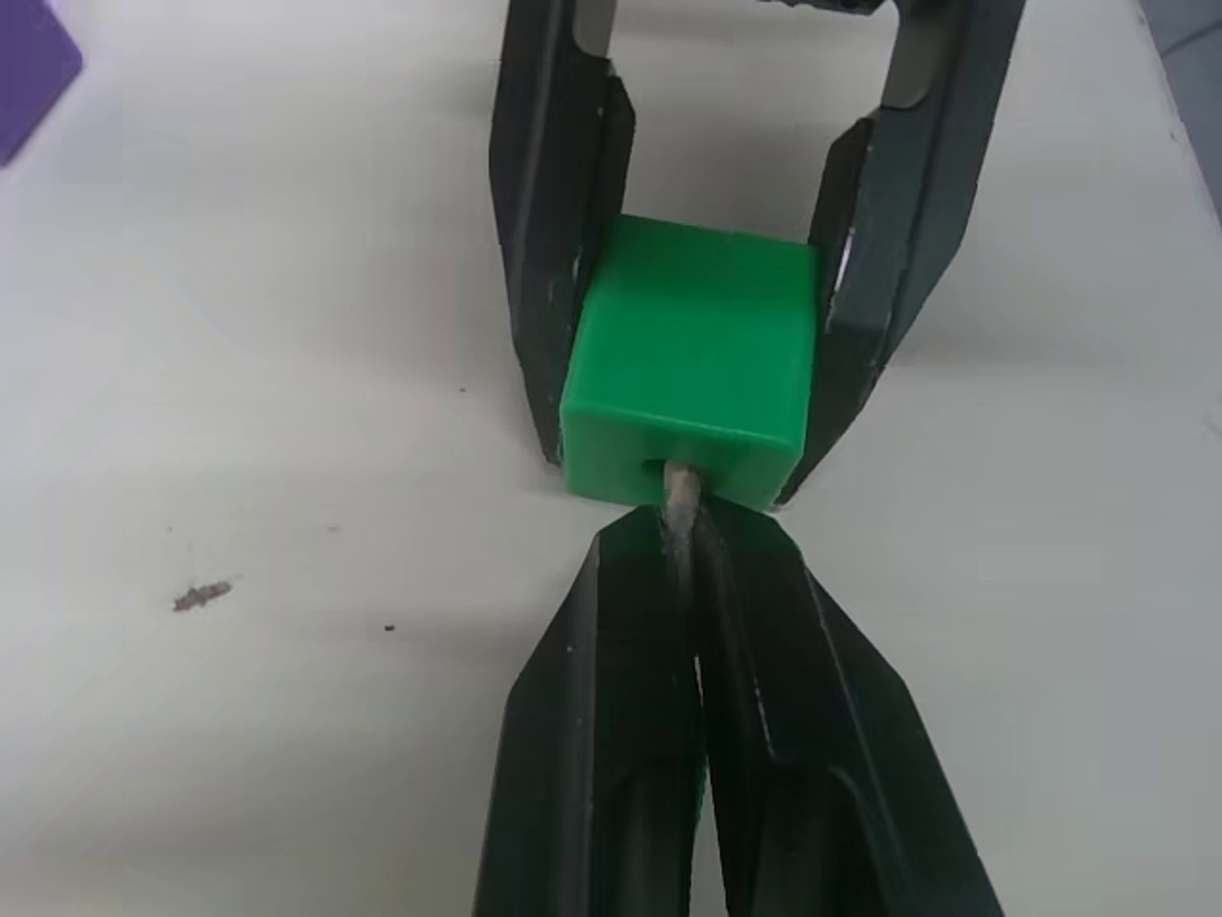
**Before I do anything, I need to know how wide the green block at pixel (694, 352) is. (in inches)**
1.1 inches

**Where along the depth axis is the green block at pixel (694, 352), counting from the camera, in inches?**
3.5 inches

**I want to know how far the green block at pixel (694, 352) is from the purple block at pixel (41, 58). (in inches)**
5.8 inches

